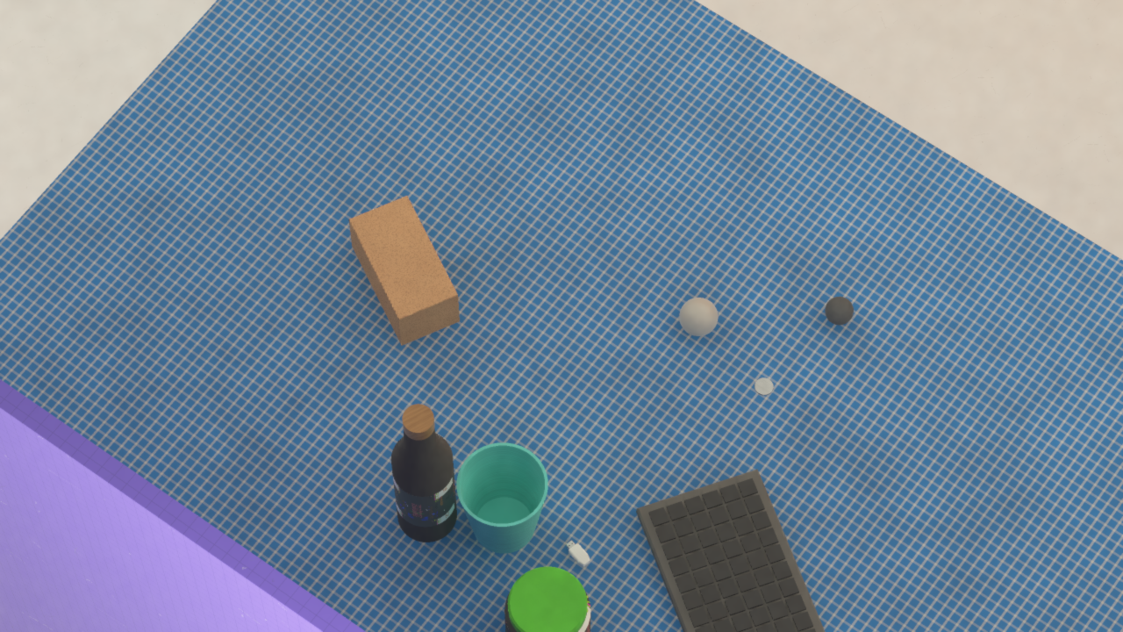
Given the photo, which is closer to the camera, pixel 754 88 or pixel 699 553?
pixel 699 553

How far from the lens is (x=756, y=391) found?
132.40 inches

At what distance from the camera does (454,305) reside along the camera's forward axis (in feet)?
11.035

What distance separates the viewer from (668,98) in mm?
3520

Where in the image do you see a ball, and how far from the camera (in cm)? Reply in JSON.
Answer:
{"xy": [839, 311], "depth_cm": 337.4}

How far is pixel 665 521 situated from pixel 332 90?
61.7 centimetres

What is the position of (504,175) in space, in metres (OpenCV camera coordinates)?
(-0.061, -0.149, 3.478)

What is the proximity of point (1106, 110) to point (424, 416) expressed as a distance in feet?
5.353

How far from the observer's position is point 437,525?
325.7 cm

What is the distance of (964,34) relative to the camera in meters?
4.484

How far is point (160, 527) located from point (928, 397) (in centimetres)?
98.6

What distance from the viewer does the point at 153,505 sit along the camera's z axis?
2.659m

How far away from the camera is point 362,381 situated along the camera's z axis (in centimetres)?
337.0

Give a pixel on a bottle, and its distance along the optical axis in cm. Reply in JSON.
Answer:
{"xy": [424, 478], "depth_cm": 315.9}

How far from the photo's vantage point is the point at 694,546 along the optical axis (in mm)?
3269

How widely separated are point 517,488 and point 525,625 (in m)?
0.190

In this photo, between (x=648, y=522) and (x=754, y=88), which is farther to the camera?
(x=754, y=88)

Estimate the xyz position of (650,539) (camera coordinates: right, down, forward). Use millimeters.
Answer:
(89, 223, 3276)
